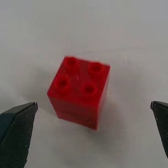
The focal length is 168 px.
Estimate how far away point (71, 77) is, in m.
0.114
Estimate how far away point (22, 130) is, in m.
0.079
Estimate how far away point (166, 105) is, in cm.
8.9
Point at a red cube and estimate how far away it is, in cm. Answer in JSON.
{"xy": [80, 91], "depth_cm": 10.8}
